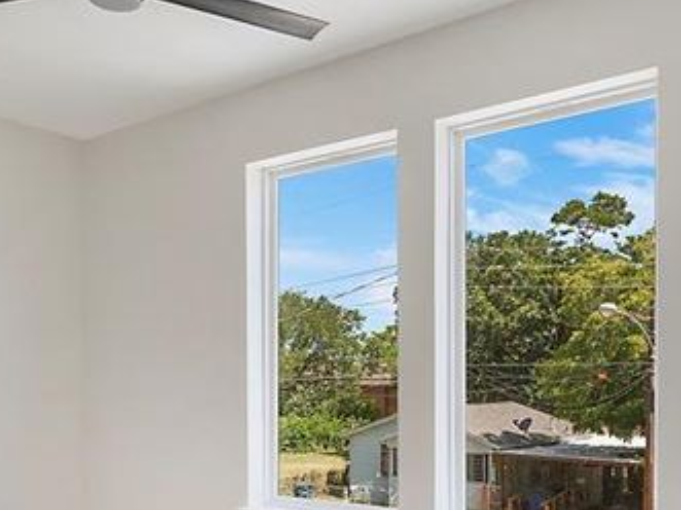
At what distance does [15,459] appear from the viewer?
4592mm

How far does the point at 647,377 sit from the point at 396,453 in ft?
3.87

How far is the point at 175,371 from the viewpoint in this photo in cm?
460

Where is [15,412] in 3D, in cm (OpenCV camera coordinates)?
(-198, 95, 464)

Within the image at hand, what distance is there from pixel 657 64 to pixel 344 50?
4.61 ft

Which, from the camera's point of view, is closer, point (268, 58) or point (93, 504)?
point (268, 58)

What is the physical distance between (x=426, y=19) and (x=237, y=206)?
138 centimetres

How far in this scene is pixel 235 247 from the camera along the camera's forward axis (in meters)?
4.47

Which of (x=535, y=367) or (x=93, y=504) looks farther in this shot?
(x=93, y=504)

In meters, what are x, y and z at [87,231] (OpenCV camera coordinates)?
(-1.66, -0.14, 5.20)

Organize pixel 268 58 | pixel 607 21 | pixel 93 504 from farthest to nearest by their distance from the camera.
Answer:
pixel 93 504, pixel 268 58, pixel 607 21

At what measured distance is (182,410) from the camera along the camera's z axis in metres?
4.53

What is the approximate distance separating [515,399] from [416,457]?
496 millimetres

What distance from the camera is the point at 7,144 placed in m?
4.86

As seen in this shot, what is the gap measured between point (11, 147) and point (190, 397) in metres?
1.89

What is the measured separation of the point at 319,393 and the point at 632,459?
160 cm

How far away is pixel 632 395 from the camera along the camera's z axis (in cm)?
329

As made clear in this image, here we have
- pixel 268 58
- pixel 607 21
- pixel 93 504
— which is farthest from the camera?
pixel 93 504

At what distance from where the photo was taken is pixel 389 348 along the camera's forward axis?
4.02 m

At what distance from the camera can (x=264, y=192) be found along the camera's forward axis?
4556 mm

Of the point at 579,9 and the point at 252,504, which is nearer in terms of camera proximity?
the point at 579,9

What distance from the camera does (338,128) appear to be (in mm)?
4148

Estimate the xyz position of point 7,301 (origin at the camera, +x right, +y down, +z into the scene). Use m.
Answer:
(-2.02, 0.28, 4.72)
